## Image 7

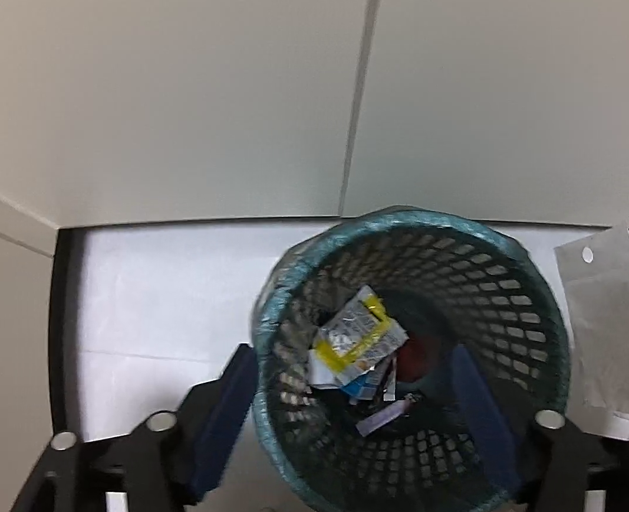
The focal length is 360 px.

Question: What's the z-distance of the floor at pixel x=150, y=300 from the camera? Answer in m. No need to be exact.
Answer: Roughly 0.54 metres.

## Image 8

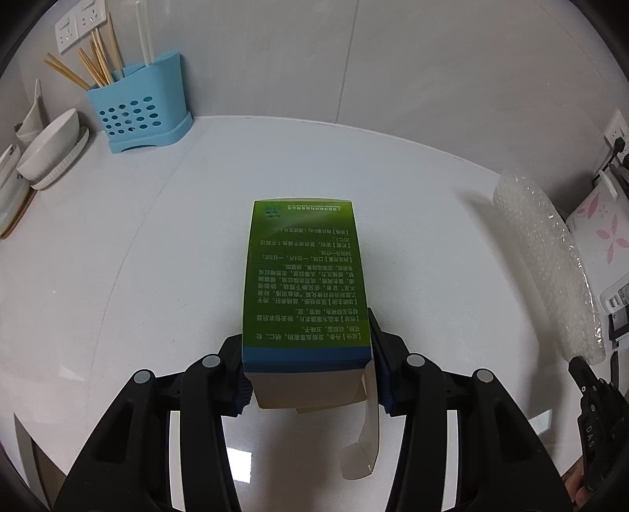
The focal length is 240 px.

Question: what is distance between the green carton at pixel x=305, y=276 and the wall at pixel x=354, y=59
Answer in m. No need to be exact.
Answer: Roughly 0.31 metres.

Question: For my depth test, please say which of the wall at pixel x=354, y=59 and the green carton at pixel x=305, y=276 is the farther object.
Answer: The wall.

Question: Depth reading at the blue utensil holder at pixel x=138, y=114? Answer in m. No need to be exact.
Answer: Roughly 0.23 metres.

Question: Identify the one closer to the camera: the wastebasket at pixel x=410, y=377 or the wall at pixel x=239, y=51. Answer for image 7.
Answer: The wall.

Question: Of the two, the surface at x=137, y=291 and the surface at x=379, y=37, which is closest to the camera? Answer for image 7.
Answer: The surface at x=379, y=37.

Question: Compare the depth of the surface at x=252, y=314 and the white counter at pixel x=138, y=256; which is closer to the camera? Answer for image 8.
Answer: The surface at x=252, y=314.

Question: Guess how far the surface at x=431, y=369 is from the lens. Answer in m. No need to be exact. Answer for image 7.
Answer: Roughly 0.46 metres.

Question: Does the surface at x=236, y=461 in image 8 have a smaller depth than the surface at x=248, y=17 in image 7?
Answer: Yes.

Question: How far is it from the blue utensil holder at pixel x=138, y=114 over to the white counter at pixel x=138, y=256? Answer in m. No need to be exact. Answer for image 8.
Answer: Roughly 0.22 metres.

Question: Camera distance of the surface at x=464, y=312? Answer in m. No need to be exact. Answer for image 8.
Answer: Roughly 0.19 metres.

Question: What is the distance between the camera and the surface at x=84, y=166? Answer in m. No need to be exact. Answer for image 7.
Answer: Roughly 0.35 metres.

